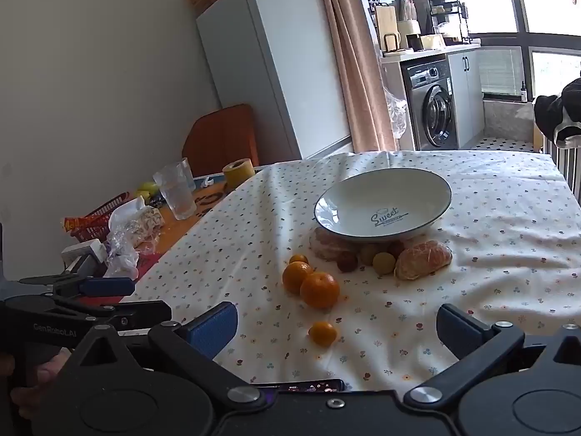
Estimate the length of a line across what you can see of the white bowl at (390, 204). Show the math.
True span: about 20.2 cm
Opposite edges: (315, 216), (451, 193)
Span in pixels = sqrt((451 - 315)^2 + (216 - 193)^2) = 138 px
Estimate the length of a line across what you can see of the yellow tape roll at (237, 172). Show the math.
True span: about 7.7 cm
Opposite edges: (225, 178), (253, 168)
Span in pixels = sqrt((253 - 225)^2 + (178 - 168)^2) = 30 px
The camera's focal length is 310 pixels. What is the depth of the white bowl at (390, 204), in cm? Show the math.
Distance from the camera = focal length * true span / span in pixels = 310 * 20.2 / 138 = 45.4 cm
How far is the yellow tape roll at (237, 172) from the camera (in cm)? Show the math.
Distance from the camera = focal length * true span / span in pixels = 310 * 7.7 / 30 = 79.6 cm
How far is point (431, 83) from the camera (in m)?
1.849
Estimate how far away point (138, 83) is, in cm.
114.8
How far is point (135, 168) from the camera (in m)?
1.246
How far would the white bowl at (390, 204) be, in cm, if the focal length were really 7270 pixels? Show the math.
Distance from the camera = focal length * true span / span in pixels = 7270 * 20.2 / 138 = 1064.2 cm
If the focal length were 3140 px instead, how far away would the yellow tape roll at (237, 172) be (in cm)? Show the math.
Distance from the camera = focal length * true span / span in pixels = 3140 * 7.7 / 30 = 805.9 cm
